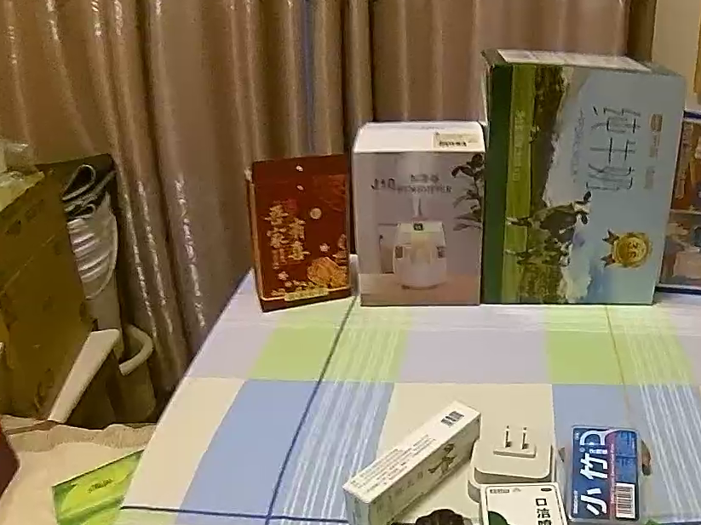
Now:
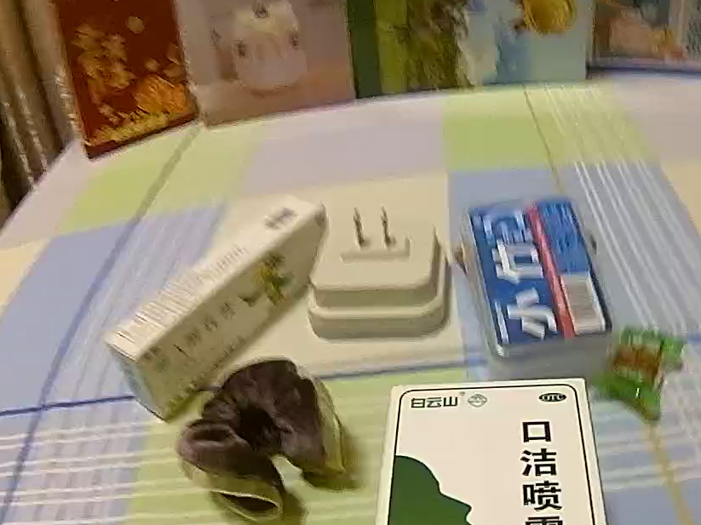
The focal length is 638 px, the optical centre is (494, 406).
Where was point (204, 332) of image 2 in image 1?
[405, 489]
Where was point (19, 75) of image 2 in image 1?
[142, 174]
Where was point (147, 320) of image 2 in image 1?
[369, 477]
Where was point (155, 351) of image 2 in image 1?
[378, 499]
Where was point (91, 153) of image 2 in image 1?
[265, 307]
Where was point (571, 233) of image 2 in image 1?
[631, 455]
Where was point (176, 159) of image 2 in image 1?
[341, 331]
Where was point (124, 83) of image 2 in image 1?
[300, 257]
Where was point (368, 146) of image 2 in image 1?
[493, 351]
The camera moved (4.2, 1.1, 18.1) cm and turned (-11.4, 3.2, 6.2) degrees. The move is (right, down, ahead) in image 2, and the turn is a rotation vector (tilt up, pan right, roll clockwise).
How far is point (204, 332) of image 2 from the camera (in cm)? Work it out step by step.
Match in image 1: (405, 489)
Lens distortion: too large to triangulate
Depth by eye ≈ 25.7 cm
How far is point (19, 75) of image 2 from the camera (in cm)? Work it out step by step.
Match in image 1: (142, 174)
Lens distortion: too large to triangulate
Depth by eye ≈ 97.1 cm
